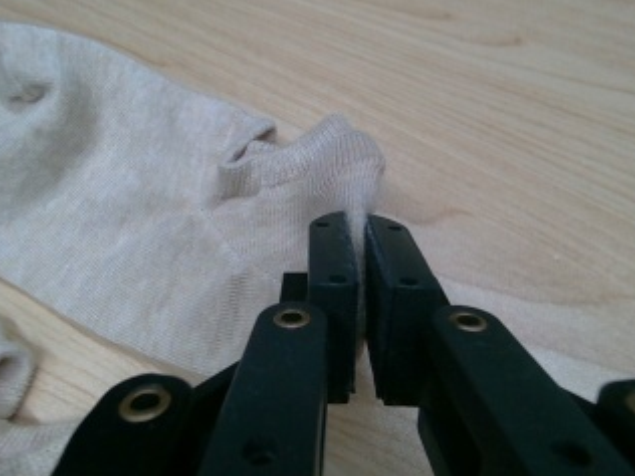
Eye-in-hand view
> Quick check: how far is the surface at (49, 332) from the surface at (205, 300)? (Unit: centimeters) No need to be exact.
5 cm
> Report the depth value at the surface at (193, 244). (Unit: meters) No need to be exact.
0.11 m
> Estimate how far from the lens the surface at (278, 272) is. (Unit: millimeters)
102 mm
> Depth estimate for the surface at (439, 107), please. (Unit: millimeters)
165 mm
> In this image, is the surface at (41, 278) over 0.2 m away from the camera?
no
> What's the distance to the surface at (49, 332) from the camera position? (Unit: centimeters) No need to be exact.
12 cm
